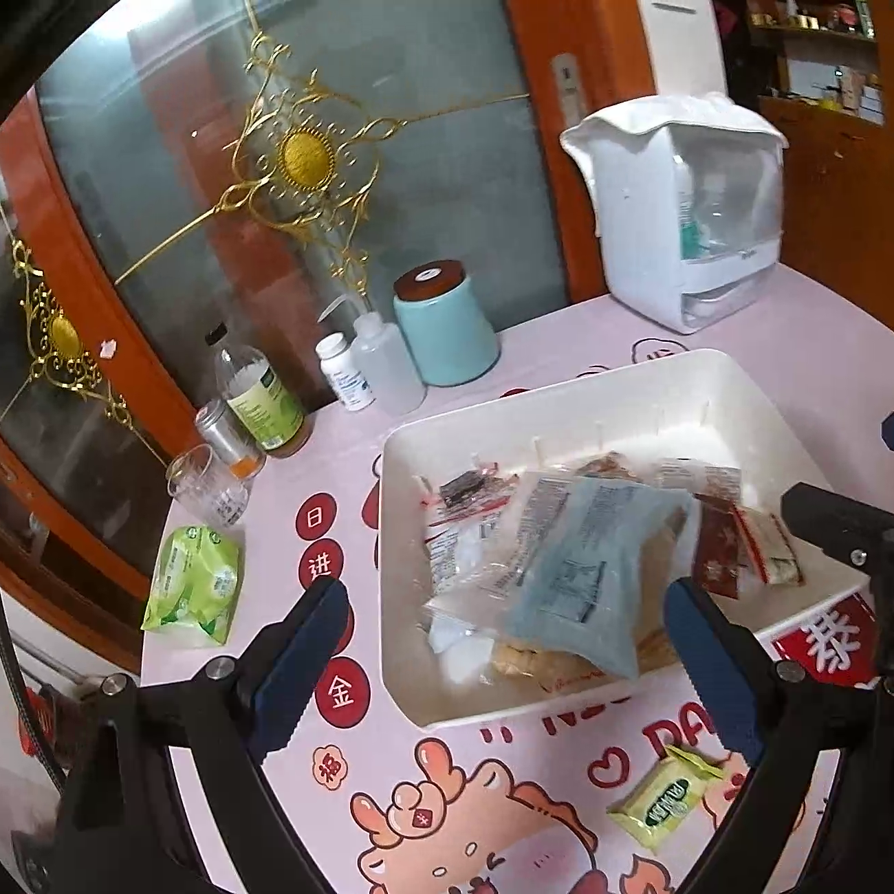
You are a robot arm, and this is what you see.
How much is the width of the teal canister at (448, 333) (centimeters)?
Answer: 9.3 cm
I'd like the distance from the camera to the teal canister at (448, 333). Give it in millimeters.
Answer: 462 mm
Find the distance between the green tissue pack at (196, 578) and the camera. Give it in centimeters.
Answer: 35.7 cm
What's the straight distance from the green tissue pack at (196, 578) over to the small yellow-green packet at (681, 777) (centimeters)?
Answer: 47.4 cm
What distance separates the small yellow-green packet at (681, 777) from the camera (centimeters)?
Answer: 19.3 cm
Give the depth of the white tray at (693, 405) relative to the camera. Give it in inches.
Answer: 14.8 in
